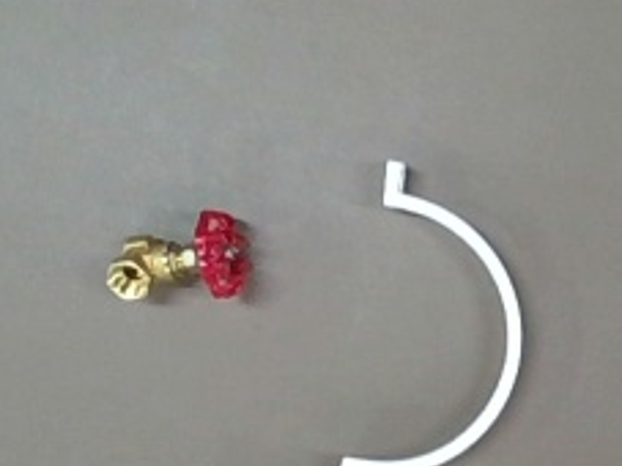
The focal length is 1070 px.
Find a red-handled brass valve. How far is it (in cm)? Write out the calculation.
Location: (220, 259)
Edge pixels: (118, 256), (247, 252)
Size in the image = sqrt((247 - 118)^2 + (256 - 252)^2) = 129 px
Actual size: about 7.4 cm
Depth = focal length * actual size / size in the image = 1070 * 7.4 / 129 = 61.4 cm
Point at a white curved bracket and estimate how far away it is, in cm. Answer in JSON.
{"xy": [395, 198], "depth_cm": 60.9}
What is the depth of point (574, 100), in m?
0.612
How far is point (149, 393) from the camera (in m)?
0.646
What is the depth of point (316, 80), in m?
0.623
